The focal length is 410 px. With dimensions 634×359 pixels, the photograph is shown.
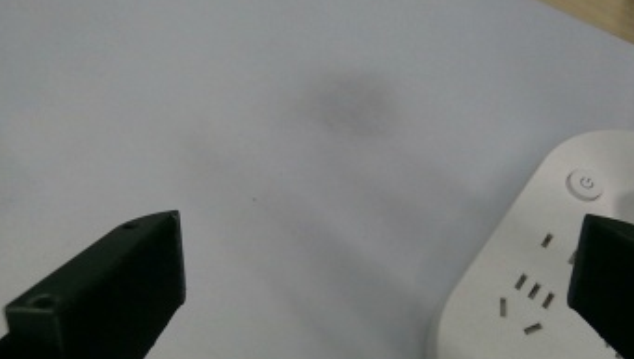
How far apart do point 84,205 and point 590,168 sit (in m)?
0.27

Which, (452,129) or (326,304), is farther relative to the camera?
(452,129)

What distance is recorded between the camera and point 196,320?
0.20 meters

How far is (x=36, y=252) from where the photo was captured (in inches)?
8.97

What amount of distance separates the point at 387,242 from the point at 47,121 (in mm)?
233

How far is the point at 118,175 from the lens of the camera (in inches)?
9.72

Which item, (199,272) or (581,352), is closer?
(581,352)

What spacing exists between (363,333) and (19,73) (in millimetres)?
294

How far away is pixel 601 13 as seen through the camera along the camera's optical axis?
1.044ft

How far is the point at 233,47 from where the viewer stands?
289mm

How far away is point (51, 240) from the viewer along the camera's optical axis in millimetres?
230

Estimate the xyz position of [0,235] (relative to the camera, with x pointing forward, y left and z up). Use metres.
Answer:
(0.235, 0.179, -0.032)

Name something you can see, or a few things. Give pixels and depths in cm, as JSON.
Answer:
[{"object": "round power button", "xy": [584, 185], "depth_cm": 18.4}]

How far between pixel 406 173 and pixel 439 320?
0.09 m

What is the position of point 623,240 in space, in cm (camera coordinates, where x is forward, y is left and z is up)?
(7.5, -5.9, -1.2)

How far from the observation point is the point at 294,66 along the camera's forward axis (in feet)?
0.90

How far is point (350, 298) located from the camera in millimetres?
200
